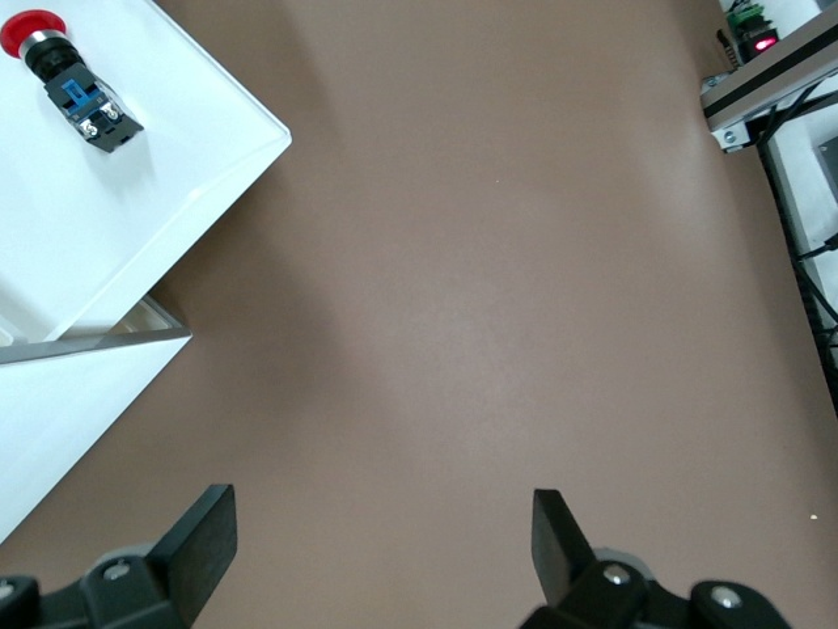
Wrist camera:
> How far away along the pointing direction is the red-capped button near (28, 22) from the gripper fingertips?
Approximately 0.170m.
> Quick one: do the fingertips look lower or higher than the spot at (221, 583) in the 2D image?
The fingertips are higher in the 2D image.
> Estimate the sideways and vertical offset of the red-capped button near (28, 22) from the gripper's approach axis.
Go 0.226m to the left and 0.220m up.
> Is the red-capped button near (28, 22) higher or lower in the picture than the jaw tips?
In the picture, the red-capped button near (28, 22) appears higher than the jaw tips.
